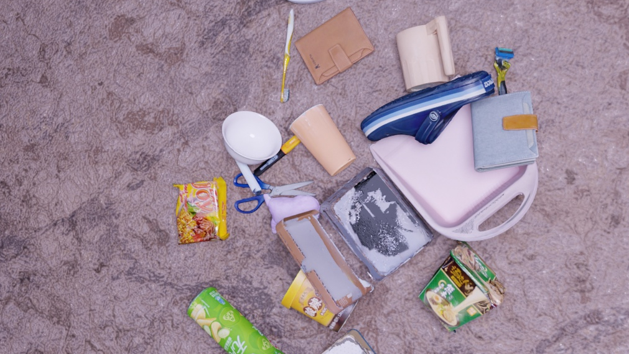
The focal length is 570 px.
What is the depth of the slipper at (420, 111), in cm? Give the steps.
Edges: (361, 130), (495, 86)
Real span across the view ≈ 24.3 cm
Span in the image = √((495 − 361)² + (130 − 86)²) = 141 px
Depth = focal length × real span / span in the image = 570 × 24.3 / 141 = 98.2 cm
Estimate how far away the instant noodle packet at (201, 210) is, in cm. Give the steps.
Edges: (201, 181), (201, 241)
Real span across the view ≈ 12.2 cm
Span in the image = 241 − 181 = 60 px
Depth = focal length × real span / span in the image = 570 × 12.2 / 60 = 115.9 cm
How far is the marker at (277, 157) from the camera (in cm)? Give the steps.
Edges: (253, 174), (297, 138)
Real span across the view ≈ 11.2 cm
Span in the image = √((297 − 253)² + (174 − 138)²) = 57 px
Depth = focal length × real span / span in the image = 570 × 11.2 / 57 = 112.0 cm
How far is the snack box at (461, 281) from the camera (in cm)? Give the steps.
Edges: (450, 250), (500, 304)
Real span across the view ≈ 12.4 cm
Span in the image = √((500 − 450)² + (304 − 250)²) = 74 px
Depth = focal length × real span / span in the image = 570 × 12.4 / 74 = 95.5 cm
